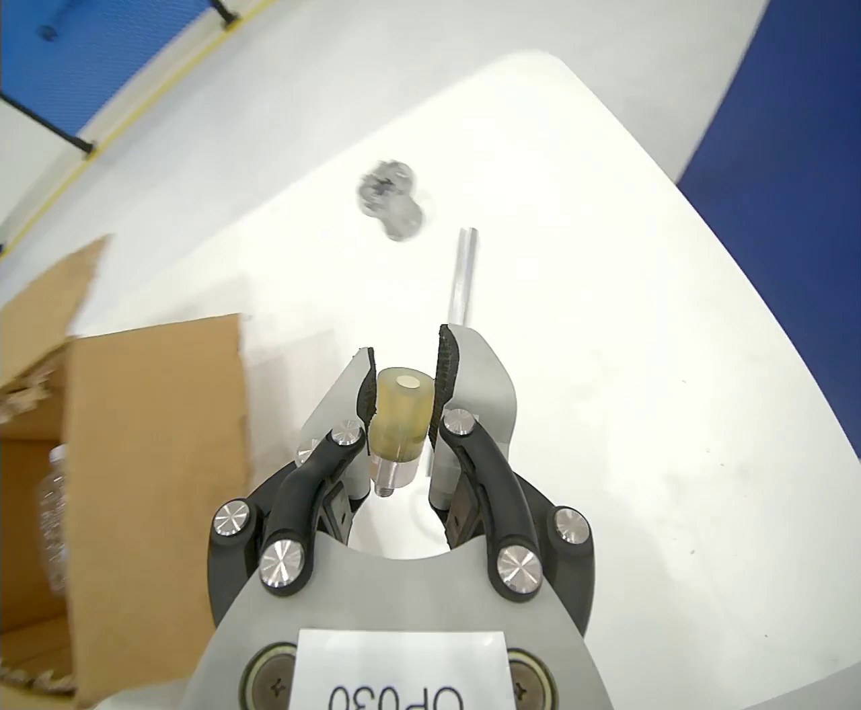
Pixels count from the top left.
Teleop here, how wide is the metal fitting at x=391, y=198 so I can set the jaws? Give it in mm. 50 mm
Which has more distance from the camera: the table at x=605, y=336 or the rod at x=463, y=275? The rod
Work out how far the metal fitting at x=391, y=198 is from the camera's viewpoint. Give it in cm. 28.9 cm
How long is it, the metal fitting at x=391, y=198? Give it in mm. 70 mm
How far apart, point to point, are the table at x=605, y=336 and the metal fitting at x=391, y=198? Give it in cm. 21.6 cm
